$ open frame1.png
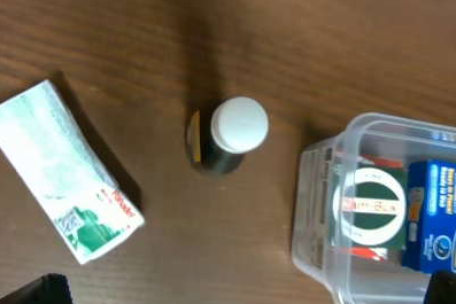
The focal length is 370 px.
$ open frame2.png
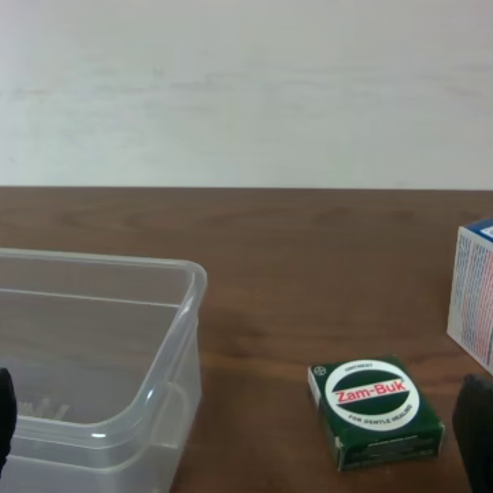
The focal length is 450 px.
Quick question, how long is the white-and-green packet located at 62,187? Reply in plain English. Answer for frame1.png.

12.0 cm, roughly.

